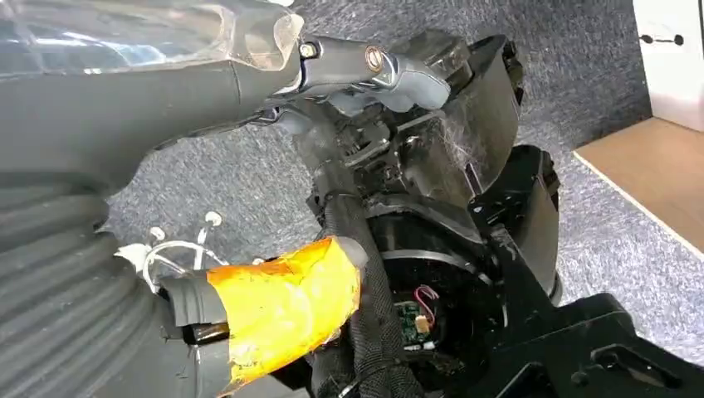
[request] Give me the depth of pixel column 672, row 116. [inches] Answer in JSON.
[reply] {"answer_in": 31.1}
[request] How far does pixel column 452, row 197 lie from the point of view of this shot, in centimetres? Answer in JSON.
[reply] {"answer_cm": 30.0}
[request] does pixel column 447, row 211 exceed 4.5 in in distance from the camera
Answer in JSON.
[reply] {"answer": true}
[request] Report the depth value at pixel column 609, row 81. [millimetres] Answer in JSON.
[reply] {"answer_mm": 832}
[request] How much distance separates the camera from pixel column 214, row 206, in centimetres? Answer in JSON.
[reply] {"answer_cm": 110.0}
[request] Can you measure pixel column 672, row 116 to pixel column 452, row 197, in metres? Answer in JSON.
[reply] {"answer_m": 0.818}
